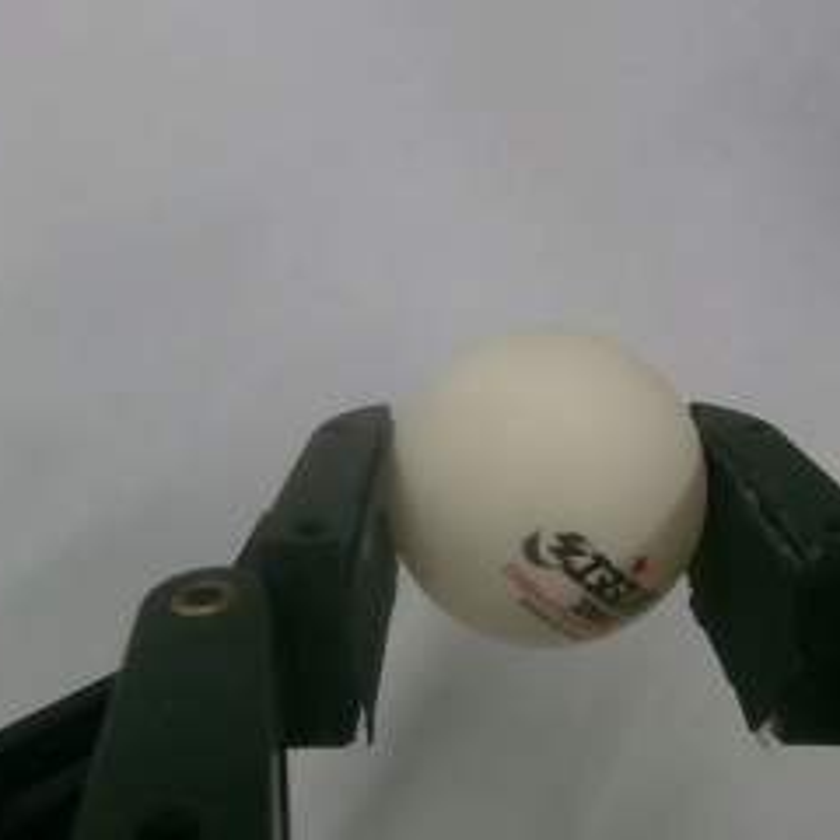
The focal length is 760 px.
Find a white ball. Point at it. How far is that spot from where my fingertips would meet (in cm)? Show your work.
Where the fingertips would meet: at (530, 470), depth ≈ 11.4 cm
White ball: at (544, 474), depth ≈ 6.8 cm
Forward = object depth - fingertip depth = 6.8 - 11.4 = -4.6 cm
Right of the fingertips ≈ -0.3 cm
Down from the fingertips ≈ -0.3 cm
Distance = sqrt(forward^2 + right^2 + down^2) = sqrt((-4.6)^2 + (-0.3)^2 + (-0.3)^2) = 4.6 cm
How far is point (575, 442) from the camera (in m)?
0.07
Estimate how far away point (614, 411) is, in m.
0.07
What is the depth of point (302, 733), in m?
0.07
